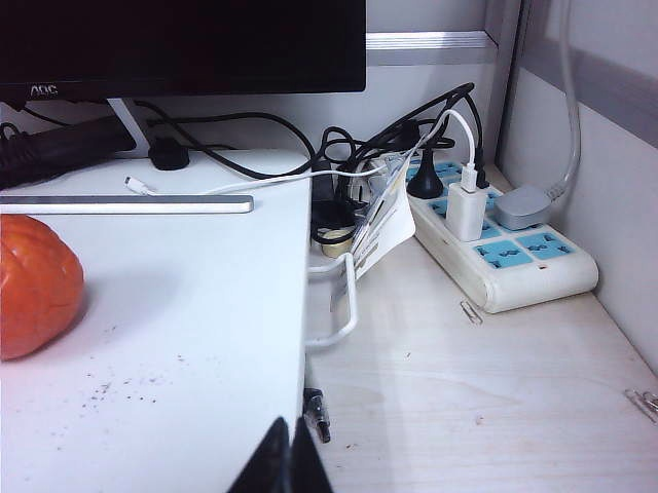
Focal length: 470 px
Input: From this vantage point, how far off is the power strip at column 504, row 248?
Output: 38.1 cm
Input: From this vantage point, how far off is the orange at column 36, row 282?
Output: 23.1 cm
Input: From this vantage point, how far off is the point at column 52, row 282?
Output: 23.9 cm
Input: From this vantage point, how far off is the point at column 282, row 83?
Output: 39.3 cm
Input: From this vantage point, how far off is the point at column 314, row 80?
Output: 39.2 cm
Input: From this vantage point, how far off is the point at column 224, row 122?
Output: 56.3 cm
